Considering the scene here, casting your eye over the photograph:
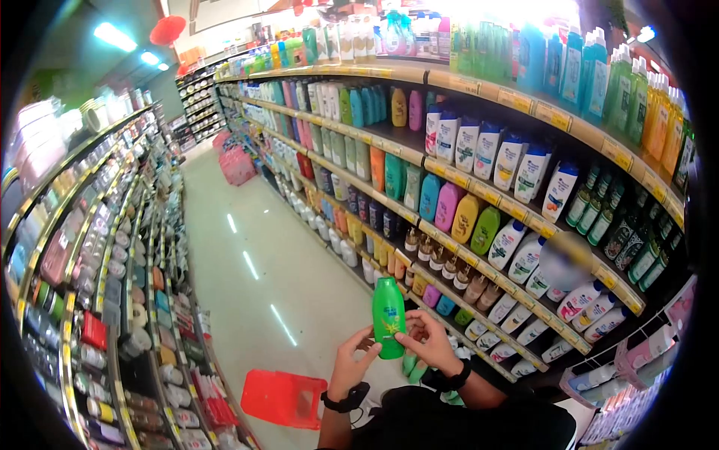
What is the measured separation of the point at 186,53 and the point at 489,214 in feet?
28.55

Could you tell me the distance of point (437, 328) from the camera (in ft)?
1.18

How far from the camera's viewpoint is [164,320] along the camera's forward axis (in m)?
1.02

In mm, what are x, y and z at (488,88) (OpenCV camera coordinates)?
(312, -292, 399)

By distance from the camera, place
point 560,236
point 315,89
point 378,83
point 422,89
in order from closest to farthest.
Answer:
point 560,236, point 422,89, point 378,83, point 315,89

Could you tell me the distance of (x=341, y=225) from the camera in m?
1.67

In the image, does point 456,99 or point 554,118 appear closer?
point 554,118

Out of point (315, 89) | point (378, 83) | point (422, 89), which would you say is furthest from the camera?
point (315, 89)

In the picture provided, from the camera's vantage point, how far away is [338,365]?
37.2cm

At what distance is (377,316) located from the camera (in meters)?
0.39

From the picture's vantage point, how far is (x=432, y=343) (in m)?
0.35

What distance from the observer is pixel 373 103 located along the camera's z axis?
2.906ft

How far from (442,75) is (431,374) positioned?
0.71 m

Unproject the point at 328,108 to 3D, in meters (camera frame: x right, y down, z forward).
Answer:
(-0.114, -0.511, 1.010)

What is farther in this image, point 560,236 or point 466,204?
point 466,204

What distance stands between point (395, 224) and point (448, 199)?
15.41 inches

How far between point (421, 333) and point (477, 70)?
61.9cm

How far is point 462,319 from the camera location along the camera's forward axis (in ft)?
3.46

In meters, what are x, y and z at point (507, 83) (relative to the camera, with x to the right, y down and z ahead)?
(0.426, -0.367, 0.448)

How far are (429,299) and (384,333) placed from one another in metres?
0.91

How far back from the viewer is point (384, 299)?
0.39 m

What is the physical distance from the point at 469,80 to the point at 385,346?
2.016 ft

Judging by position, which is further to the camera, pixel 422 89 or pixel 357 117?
pixel 357 117
